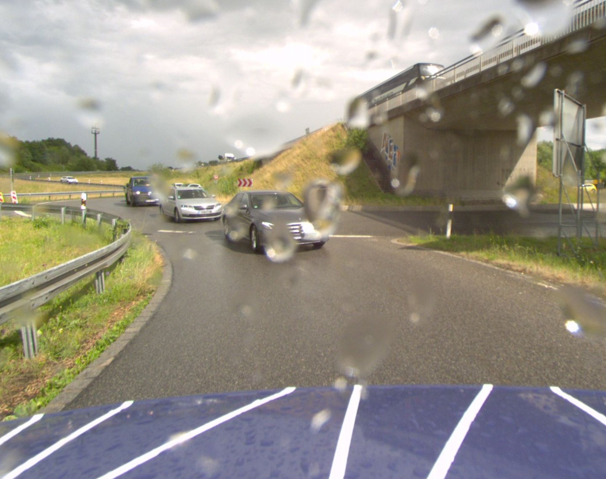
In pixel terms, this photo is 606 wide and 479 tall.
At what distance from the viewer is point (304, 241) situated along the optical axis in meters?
9.18

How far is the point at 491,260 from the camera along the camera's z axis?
25.8ft

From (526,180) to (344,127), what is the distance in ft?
49.6

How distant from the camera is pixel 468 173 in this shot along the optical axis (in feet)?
84.0

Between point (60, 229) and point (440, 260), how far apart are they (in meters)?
14.0

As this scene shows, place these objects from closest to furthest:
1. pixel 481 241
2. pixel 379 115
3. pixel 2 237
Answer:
pixel 481 241, pixel 2 237, pixel 379 115

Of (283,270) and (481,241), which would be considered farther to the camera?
(481,241)

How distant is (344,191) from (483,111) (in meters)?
9.92

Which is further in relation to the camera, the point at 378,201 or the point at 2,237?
the point at 378,201

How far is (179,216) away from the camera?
16119 millimetres

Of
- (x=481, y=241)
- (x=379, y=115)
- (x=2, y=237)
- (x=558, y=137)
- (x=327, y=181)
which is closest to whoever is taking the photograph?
(x=558, y=137)

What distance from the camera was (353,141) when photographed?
89.1ft

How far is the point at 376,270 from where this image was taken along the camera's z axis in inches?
303

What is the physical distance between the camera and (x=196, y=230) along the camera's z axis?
15.1 meters

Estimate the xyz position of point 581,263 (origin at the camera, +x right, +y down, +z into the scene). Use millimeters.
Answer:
(5837, 527, 7324)

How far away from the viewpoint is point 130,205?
93.8 ft

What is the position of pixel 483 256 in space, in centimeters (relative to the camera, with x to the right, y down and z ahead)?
(434, 42, 869)

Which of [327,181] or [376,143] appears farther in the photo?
[376,143]

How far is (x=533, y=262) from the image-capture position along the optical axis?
23.9 feet

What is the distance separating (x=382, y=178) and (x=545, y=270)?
19855 mm

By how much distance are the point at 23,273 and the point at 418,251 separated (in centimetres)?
879

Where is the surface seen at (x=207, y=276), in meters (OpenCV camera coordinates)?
(-1.76, 0.69, 7.99)

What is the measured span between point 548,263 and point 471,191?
20.1 meters
